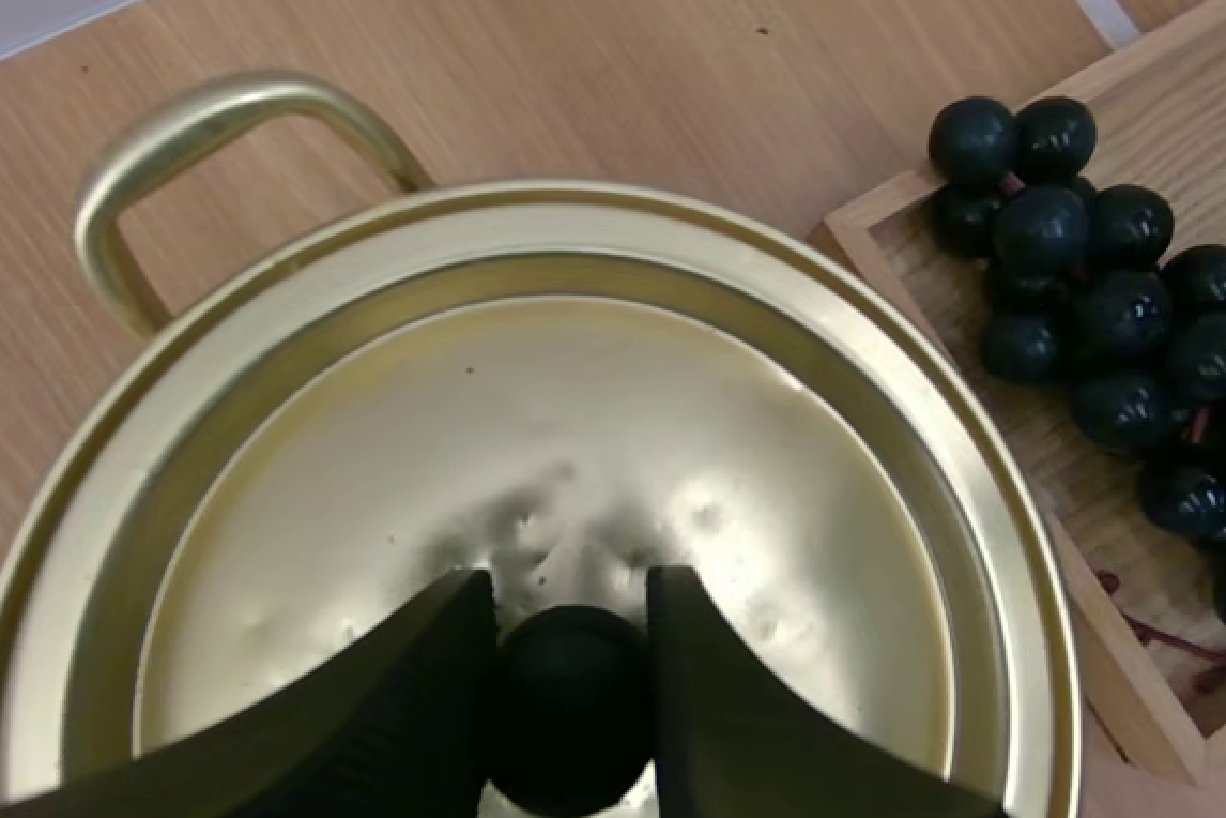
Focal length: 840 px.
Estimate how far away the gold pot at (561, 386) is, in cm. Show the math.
Real size ≈ 15.6 cm
Edges: (76, 437), (1032, 501)
Apparent size = √((1032 − 76)² + (501 − 437)²) = 958 px
Depth = focal length × real size ÷ apparent size = 840 × 15.6 ÷ 958 = 13.7 cm
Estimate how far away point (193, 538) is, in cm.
13.1
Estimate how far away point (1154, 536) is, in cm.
21.8
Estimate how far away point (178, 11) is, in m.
0.22
